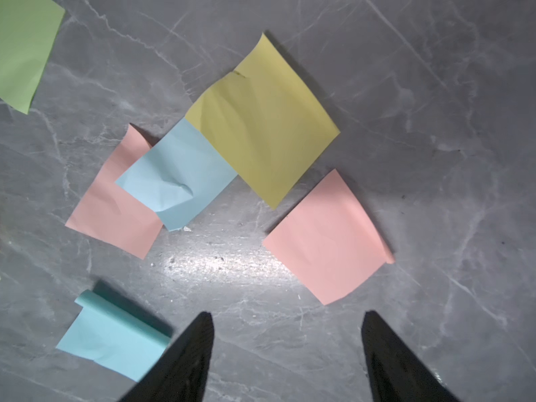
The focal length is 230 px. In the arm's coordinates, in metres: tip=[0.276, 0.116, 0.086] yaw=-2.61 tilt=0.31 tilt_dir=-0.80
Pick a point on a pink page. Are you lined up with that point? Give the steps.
Pink page: at (329, 240)
Spot straight below the gripper: (289, 250)
Error right in the image ≈ 0.029 m
Error up in the image ≈ 0.008 m
Image right, in the arm's axes = (cos(yaw), sin(yaw)) = (cos(-2.61), sin(-2.61)) = (-0.862, -0.507)
Image up, in the arm's axes = (-sin(yaw), cos(yaw)) = (0.507, -0.862)
Move = error right × image right + error up × image up = 0.029 × (-0.862, -0.507) + 0.008 × (0.507, -0.862) = (-0.021, -0.022) m
New position = tip + move = (0.276, 0.116) + (-0.021, -0.022) = (0.255, 0.094) m
Distance to move = √((-0.021)² + (-0.022)²) = 0.030 m
Lined up (within 0.02 m)? 0.030 ≥ 0.02, so no
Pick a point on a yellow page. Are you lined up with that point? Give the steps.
Yellow page: at (262, 121)
Spot straight below the gripper: (289, 250)
Error right in the image ≈ -0.019 m
Error up in the image ≈ 0.086 m
Image right, in the arm's axes = (cos(yaw), sin(yaw)) = (cos(-2.61), sin(-2.61)) = (-0.862, -0.507)
Image up, in the arm's axes = (-sin(yaw), cos(yaw)) = (0.507, -0.862)
Move = error right × image right + error up × image up = -0.019 × (-0.862, -0.507) + 0.086 × (0.507, -0.862) = (0.060, -0.064) m
New position = tip + move = (0.276, 0.116) + (0.060, -0.064) = (0.336, 0.052) m
Distance to move = √(0.060² + (-0.064)²) = 0.088 m
Lined up (within 0.02 m)? 0.088 ≥ 0.02, so no
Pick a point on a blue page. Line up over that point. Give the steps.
Blue page: at (175, 177)
Spot straight below the gripper: (289, 250)
Error right in the image ≈ -0.080 m
Error up in the image ≈ 0.052 m
Image right, in the arm's axes = (cos(yaw), sin(yaw)) = (cos(-2.61), sin(-2.61)) = (-0.862, -0.507)
Image up, in the arm's axes = (-sin(yaw), cos(yaw)) = (0.507, -0.862)
Move = error right × image right + error up × image up = -0.080 × (-0.862, -0.507) + 0.052 × (0.507, -0.862) = (0.095, -0.004) m
New position = tip + move = (0.276, 0.116) + (0.095, -0.004) = (0.371, 0.112) m
Distance to move = √(0.095² + (-0.004)²) = 0.095 m
Lined up to begin with (within 0.02 m)? 0.095 ≥ 0.02, so no
